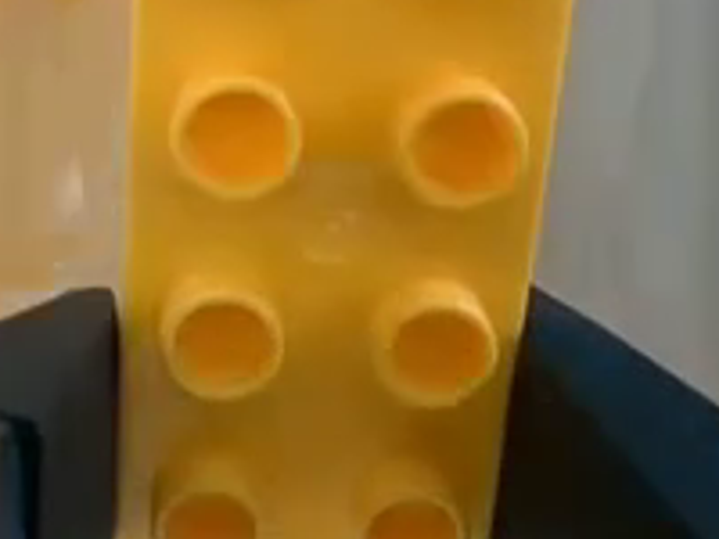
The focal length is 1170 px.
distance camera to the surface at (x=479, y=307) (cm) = 9.2
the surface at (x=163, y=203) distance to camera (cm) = 8.9
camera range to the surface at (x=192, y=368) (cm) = 9.1
